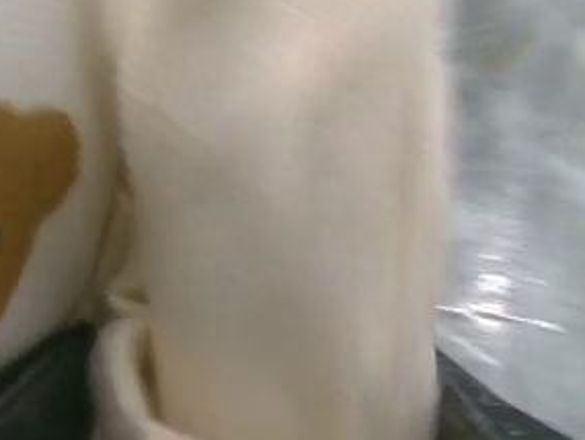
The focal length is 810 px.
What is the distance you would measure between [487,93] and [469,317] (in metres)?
0.061

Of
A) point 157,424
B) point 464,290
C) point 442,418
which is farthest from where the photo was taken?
point 464,290

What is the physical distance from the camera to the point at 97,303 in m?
0.146

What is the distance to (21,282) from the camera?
129 millimetres

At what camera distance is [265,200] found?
0.449 feet

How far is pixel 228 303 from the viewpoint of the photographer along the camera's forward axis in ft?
0.451

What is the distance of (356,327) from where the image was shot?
0.460ft

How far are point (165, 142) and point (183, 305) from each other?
0.091 ft

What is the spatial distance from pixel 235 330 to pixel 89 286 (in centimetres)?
2.9

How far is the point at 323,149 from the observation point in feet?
0.462

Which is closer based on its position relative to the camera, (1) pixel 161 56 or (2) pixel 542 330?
(1) pixel 161 56

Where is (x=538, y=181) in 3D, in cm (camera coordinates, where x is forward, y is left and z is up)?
(21.6, -6.6, 1.0)

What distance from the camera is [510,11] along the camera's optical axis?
0.208 m

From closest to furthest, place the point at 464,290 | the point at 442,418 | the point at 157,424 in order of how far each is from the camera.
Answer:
1. the point at 442,418
2. the point at 157,424
3. the point at 464,290

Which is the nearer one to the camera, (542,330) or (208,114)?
(208,114)

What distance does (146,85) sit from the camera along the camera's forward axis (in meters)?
0.137

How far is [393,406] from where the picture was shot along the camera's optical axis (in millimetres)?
140

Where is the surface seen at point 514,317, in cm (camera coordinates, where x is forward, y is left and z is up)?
(22.2, -6.1, -2.7)

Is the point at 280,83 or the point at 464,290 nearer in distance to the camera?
the point at 280,83

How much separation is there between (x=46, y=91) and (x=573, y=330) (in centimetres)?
16.0

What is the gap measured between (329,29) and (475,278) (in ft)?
0.333

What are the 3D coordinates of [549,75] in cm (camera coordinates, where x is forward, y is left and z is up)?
(21.1, -6.6, 3.7)

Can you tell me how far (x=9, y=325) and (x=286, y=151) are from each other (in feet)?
0.177
